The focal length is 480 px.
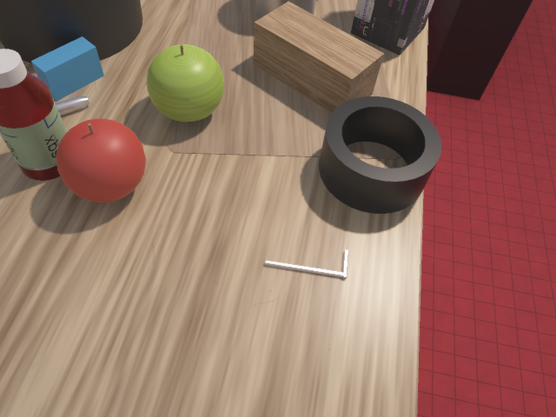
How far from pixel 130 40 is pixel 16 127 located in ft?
0.728

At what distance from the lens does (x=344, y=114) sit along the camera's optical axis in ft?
1.464

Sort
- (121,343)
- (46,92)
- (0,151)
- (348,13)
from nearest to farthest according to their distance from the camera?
(121,343), (46,92), (0,151), (348,13)

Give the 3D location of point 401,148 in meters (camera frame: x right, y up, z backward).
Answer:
(0.124, 0.059, -0.480)

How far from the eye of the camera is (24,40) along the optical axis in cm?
50.5

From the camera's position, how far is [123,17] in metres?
0.531

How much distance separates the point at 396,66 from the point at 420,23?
70mm

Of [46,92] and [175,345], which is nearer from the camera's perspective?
[175,345]

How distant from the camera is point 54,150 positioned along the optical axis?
42.1 centimetres

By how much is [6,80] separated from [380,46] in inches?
16.22

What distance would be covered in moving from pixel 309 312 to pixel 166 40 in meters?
0.373

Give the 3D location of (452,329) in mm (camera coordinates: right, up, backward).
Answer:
(487, -339, -1343)

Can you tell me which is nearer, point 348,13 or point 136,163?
point 136,163

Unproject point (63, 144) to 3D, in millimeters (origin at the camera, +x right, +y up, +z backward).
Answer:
(-174, 52, -389)

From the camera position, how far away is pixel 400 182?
40.6 centimetres

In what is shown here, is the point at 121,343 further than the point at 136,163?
No

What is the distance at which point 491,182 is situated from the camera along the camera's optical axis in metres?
1.664

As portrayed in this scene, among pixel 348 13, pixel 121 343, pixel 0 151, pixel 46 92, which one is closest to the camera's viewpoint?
pixel 121 343

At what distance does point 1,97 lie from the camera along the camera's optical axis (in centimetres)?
36.9

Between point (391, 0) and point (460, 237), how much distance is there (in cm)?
113.3

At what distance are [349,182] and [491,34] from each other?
5.062 ft

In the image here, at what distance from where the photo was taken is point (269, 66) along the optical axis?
1.760ft

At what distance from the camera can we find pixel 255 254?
1.346 ft
